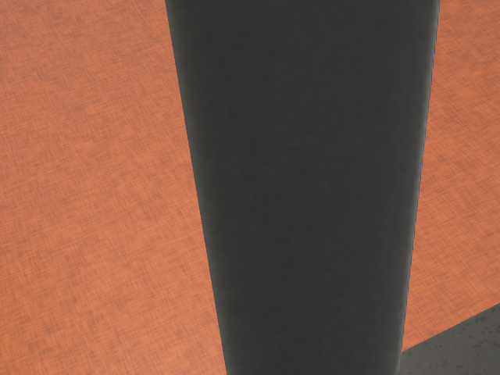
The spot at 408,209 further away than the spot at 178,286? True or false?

false

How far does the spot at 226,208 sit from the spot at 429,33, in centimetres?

8.4 centimetres

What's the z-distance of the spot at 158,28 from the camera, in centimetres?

213.7 centimetres

